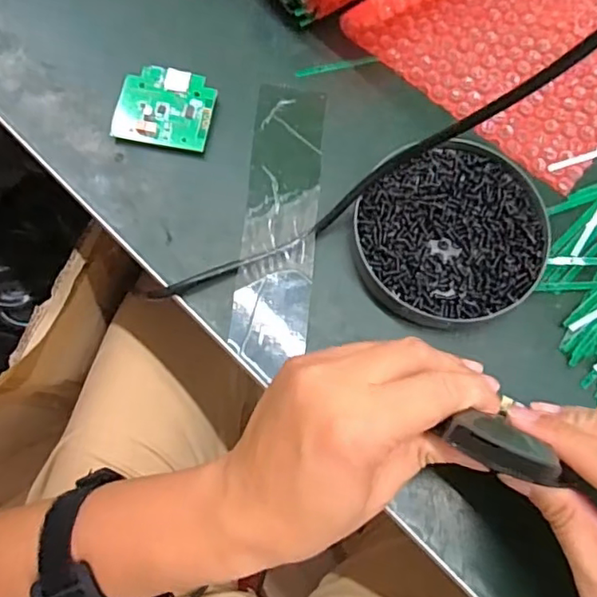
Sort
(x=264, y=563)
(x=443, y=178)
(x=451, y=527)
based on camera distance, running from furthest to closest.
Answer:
1. (x=443, y=178)
2. (x=451, y=527)
3. (x=264, y=563)

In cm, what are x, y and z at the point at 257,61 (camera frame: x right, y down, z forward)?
(-2.8, -16.1, 39.6)

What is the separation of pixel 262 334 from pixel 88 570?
0.487 feet

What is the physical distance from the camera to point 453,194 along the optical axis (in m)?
0.35

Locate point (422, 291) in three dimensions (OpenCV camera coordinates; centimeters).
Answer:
(7.2, -0.4, 33.7)

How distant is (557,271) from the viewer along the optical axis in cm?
36.2

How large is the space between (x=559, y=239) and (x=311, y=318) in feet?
0.54

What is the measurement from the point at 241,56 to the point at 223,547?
310 millimetres

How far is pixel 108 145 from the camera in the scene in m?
0.38

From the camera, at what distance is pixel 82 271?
47.7 cm

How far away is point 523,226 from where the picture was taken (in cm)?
34.7

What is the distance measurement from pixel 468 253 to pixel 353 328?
0.266 ft

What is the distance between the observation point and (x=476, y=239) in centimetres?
34.6

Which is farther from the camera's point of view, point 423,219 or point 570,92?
point 570,92

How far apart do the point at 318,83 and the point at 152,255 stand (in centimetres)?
16.2

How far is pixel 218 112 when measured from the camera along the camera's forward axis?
383mm

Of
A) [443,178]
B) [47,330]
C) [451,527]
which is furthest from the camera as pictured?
[47,330]

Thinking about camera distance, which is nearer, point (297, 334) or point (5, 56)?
point (297, 334)

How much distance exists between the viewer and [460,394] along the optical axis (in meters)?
0.24

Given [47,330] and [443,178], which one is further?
[47,330]

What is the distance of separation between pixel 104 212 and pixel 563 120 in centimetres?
30.4

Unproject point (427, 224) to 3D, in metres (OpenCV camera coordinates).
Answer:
(0.077, -0.044, 0.347)

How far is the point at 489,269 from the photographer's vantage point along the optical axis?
0.34 meters
